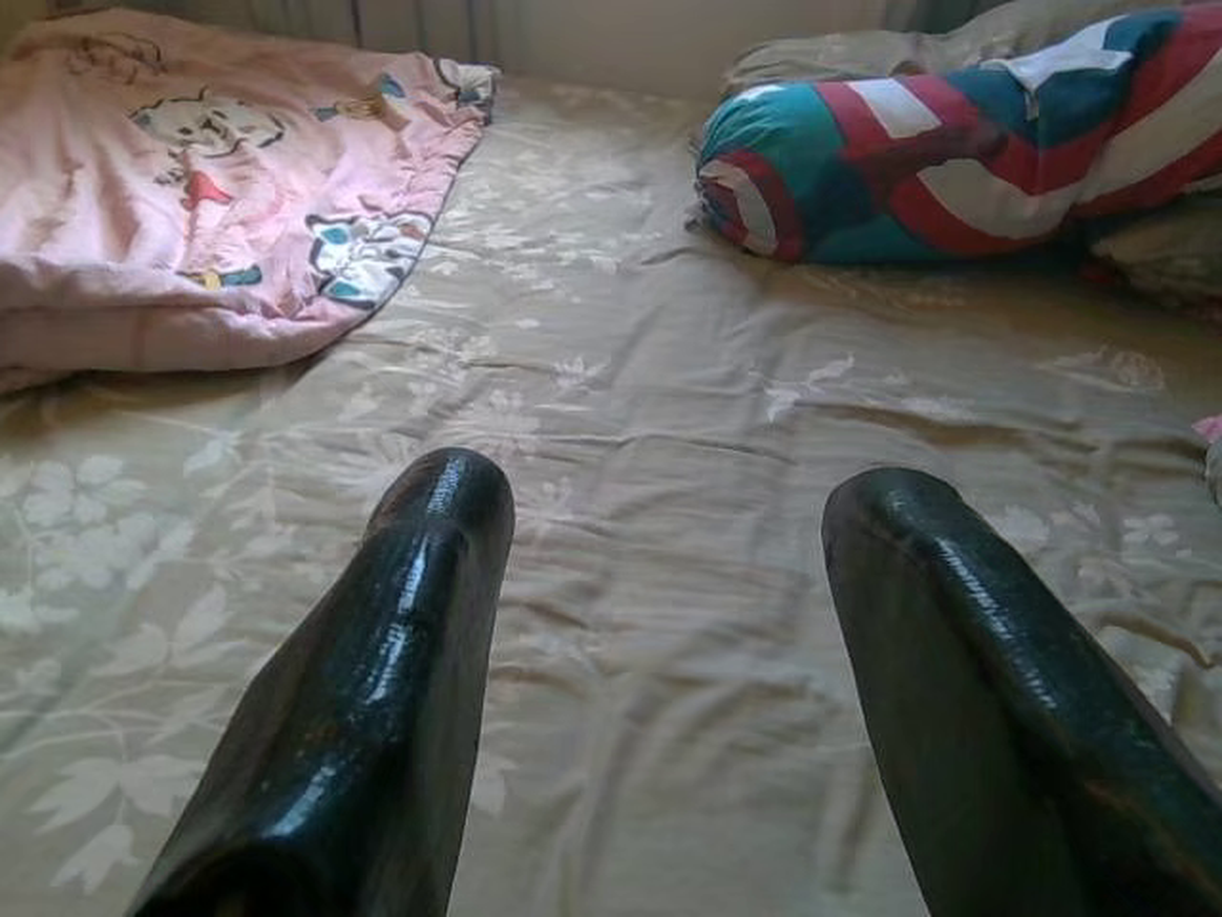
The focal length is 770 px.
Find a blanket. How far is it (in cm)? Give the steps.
Pixel: (965, 163)
Opposite edges: (954, 71), (989, 253)
Apparent size = √((989 - 954)² + (253 - 71)²) = 185 px
Physical size ≈ 20.6 cm
Depth = focal length × physical size / apparent size = 770 × 20.6 / 185 = 85.7 cm
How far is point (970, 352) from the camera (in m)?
0.80
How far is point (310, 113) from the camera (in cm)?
103.4
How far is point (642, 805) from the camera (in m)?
0.40
